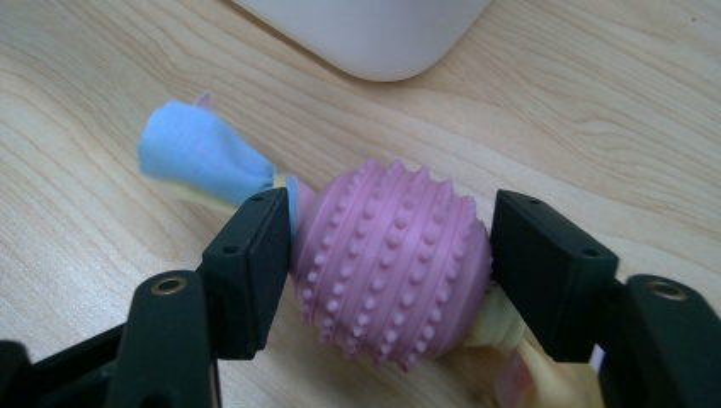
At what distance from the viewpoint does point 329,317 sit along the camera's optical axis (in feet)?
0.29

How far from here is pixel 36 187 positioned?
13.3 centimetres

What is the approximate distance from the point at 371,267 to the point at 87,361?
5.6 cm

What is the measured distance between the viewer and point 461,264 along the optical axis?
88 mm

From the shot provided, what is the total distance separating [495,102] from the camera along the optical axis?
0.547 feet

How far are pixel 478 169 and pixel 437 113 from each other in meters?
0.03

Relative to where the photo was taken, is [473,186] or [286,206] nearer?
[286,206]

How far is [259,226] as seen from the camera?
0.08 metres

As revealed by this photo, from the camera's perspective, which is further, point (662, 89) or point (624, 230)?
point (662, 89)

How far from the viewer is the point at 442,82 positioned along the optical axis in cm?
16.7

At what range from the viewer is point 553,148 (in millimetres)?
162

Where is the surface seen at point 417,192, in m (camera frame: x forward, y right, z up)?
(0.092, 0.015, 0.003)

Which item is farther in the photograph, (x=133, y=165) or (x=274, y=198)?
(x=133, y=165)

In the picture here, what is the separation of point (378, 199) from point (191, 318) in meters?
0.05

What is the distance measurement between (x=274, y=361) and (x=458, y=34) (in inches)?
5.65

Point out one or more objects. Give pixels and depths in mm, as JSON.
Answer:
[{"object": "pink knobbly ball", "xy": [391, 262], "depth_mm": 84}]

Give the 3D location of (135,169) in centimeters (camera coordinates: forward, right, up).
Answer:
(13.9, -8.5, 1.4)

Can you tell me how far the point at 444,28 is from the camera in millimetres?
136
